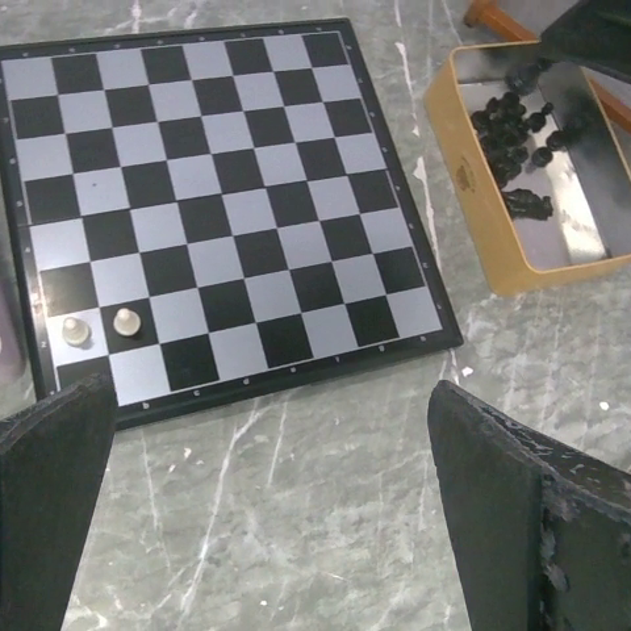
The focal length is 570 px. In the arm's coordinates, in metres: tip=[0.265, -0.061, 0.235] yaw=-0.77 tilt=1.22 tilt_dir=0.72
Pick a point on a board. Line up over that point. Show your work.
Board: pixel (210, 203)
Where the gripper would land: (213, 458)
Gap right in the image ≈ -0.012 m
Gap up in the image ≈ 0.170 m
Image right, in the arm's axes = (cos(yaw), sin(yaw)) = (cos(-0.77), sin(-0.77)) = (0.718, -0.696)
Image up, in the arm's axes = (-sin(yaw), cos(yaw)) = (0.696, 0.718)
Move = gap right × image right + gap up × image up = -0.012 × (0.718, -0.696) + 0.170 × (0.696, 0.718) = (0.110, 0.130) m
Goal = tip + move = (0.265, -0.061) + (0.110, 0.130) = (0.375, 0.069) m
Length of the move = √(0.110² + 0.130²) = 0.170 m
Lined up before moving (within 0.02 m)? 0.170 ≥ 0.02, so no
